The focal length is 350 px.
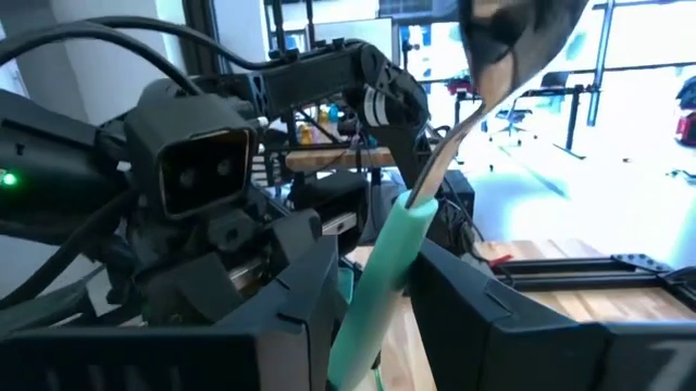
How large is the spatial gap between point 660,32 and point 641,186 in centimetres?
187.3

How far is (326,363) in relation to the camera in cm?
8.1

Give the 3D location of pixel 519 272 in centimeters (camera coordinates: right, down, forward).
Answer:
(32.5, 14.7, 66.1)

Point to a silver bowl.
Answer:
(511, 43)

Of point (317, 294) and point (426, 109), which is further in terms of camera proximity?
point (426, 109)

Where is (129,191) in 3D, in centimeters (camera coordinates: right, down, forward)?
(-11.9, -0.1, 19.5)

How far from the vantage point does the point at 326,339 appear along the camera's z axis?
0.08m

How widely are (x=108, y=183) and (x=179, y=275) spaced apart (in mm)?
92

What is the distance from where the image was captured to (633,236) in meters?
2.31

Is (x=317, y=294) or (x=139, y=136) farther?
(x=139, y=136)

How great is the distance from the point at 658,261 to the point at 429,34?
11.641 ft

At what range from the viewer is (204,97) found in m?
0.17

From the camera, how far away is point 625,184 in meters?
3.12

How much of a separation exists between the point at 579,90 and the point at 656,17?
984 mm

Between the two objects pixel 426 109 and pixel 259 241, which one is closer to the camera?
pixel 259 241

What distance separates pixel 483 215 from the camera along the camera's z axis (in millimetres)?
2769

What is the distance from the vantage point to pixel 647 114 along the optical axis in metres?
3.77

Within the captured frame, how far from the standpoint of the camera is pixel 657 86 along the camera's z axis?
3.68 meters
